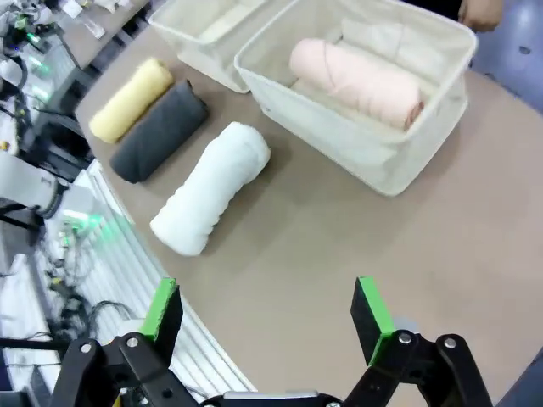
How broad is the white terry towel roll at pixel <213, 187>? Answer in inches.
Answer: 2.7 inches
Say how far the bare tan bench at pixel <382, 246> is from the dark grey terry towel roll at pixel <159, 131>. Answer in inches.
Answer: 16.2 inches
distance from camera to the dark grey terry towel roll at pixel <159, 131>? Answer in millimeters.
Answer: 514 millimeters
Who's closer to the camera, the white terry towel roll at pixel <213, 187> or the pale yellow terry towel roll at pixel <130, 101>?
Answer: the white terry towel roll
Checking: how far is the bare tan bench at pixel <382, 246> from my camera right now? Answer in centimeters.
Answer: 38.2 centimeters
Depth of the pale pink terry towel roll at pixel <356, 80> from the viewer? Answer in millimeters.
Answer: 398 millimeters
